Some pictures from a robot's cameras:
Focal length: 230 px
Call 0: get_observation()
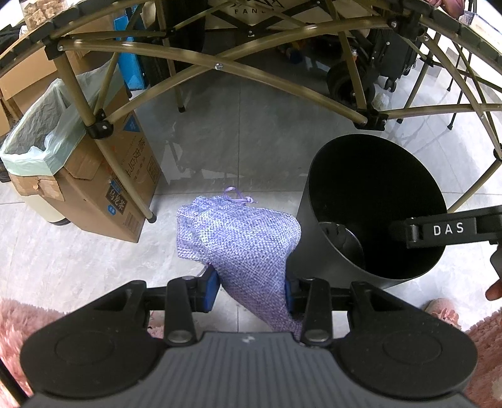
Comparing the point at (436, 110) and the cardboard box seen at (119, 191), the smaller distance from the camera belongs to the point at (436, 110).
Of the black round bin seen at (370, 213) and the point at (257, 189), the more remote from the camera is the point at (257, 189).
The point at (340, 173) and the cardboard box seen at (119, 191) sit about 42.1cm from each other.
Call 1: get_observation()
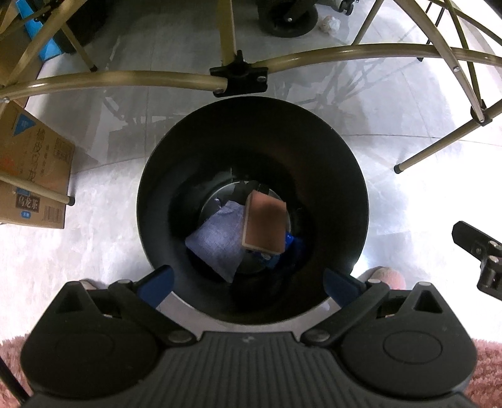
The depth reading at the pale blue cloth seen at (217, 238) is 36.3cm.
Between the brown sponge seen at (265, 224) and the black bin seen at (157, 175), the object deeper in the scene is the brown sponge.
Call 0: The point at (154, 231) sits 53.6cm from the camera.
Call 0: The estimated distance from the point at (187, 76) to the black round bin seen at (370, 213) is 40.5cm.
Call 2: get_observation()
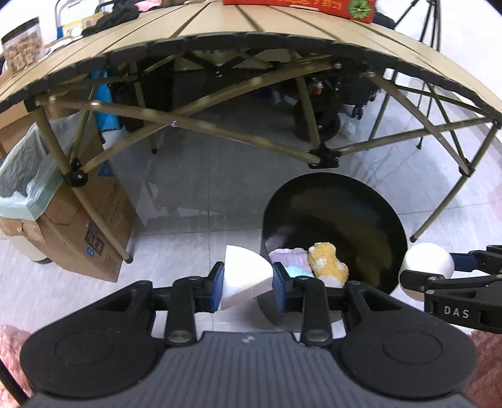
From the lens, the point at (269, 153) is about 79.3cm away.
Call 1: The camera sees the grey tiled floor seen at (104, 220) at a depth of 45.6cm.
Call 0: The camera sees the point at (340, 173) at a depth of 37.1cm.
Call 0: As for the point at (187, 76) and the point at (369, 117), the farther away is the point at (369, 117).
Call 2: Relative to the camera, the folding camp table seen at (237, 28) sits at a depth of 13.1cm.
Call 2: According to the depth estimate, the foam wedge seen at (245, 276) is 14.0cm from the camera.
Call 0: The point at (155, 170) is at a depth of 57.9cm.
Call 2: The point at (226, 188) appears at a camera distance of 69.5cm.
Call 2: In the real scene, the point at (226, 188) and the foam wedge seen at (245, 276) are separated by 56.9cm, point to point.
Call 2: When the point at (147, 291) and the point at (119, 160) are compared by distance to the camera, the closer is the point at (147, 291).
